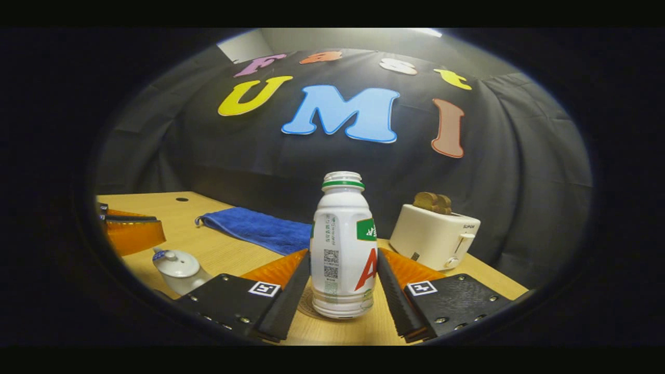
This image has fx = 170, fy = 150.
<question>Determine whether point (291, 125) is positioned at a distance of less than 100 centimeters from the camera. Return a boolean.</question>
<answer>True</answer>
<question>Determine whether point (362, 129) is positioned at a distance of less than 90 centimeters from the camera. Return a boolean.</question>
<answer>True</answer>
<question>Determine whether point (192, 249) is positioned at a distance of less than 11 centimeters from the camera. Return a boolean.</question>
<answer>False</answer>
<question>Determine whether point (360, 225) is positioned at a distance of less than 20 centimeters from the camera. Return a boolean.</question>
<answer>True</answer>
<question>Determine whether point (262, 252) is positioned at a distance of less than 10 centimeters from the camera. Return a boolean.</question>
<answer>False</answer>
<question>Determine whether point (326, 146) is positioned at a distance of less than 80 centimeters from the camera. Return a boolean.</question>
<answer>True</answer>
